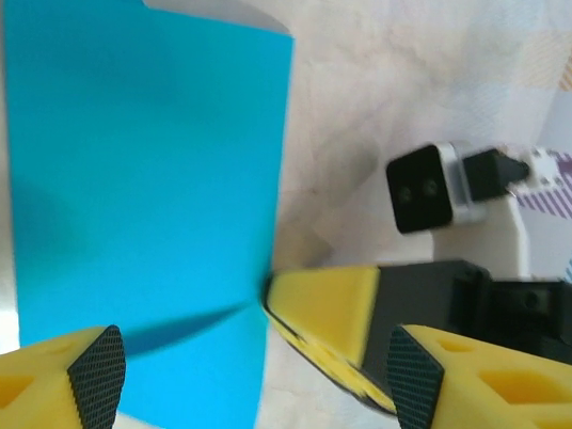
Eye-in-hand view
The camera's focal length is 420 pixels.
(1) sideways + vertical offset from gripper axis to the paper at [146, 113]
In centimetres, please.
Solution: left: 3.0 centimetres; up: 4.0 centimetres
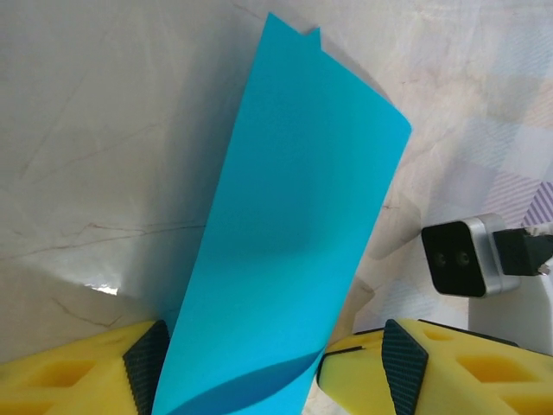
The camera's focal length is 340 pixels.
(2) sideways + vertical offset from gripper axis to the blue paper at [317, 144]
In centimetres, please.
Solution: right: 1.3 centimetres; up: 4.5 centimetres
